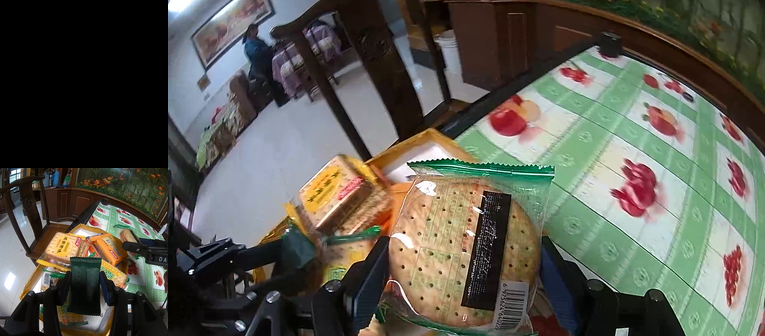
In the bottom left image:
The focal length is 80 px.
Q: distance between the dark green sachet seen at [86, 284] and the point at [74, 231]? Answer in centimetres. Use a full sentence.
The real-world distance between the dark green sachet seen at [86, 284] and the point at [74, 231] is approximately 19.2 centimeters.

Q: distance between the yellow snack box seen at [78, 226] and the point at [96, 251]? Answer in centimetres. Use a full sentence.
The real-world distance between the yellow snack box seen at [78, 226] and the point at [96, 251] is approximately 11.9 centimeters.

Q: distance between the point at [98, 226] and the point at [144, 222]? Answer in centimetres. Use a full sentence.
The real-world distance between the point at [98, 226] and the point at [144, 222] is approximately 61.3 centimeters.

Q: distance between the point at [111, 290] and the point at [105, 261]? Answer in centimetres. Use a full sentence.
The real-world distance between the point at [111, 290] and the point at [105, 261] is approximately 9.0 centimeters.

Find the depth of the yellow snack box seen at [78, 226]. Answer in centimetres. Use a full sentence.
The camera sees the yellow snack box seen at [78, 226] at a depth of 26.7 centimeters.

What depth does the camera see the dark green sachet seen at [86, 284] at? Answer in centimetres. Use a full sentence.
The camera sees the dark green sachet seen at [86, 284] at a depth of 10.8 centimeters.

